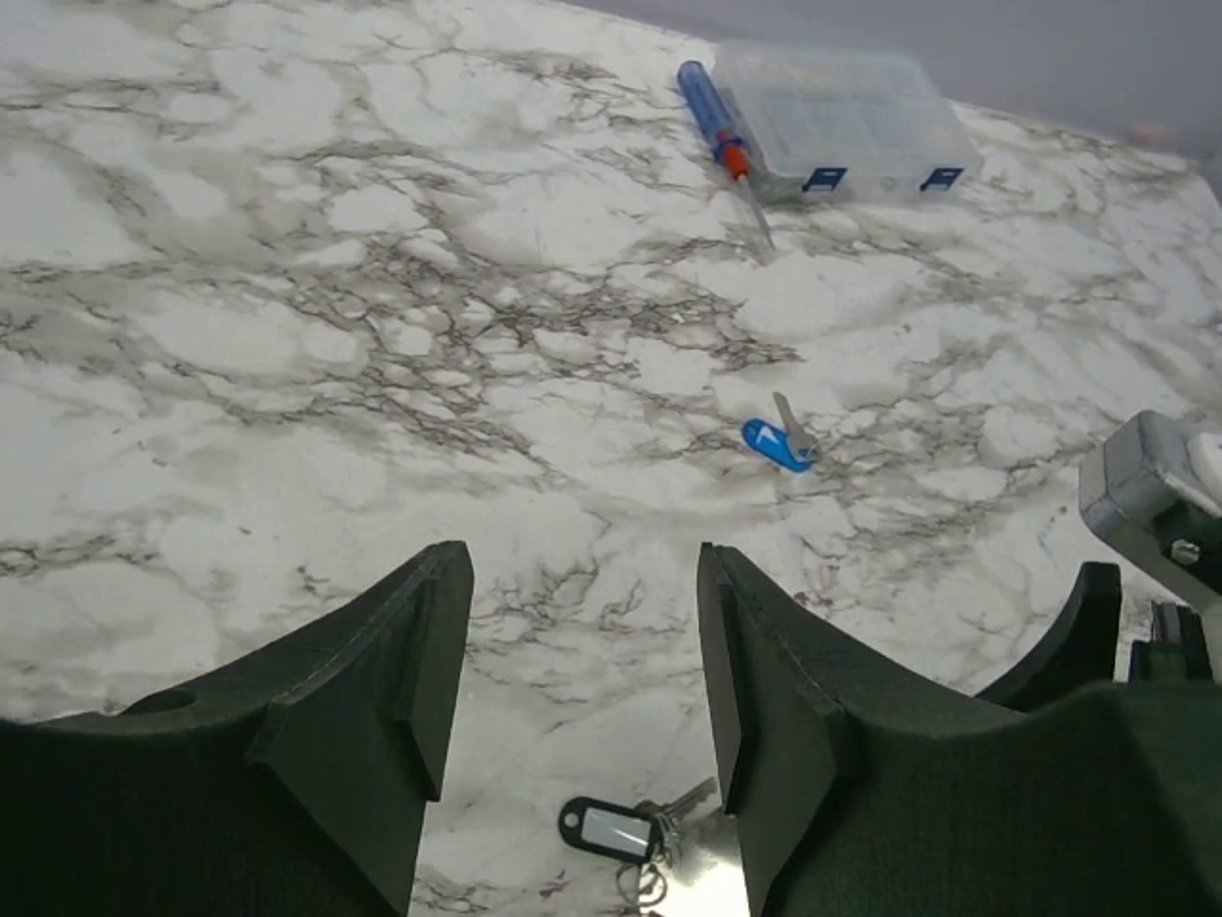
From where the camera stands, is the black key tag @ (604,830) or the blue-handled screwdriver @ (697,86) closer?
Closer: the black key tag
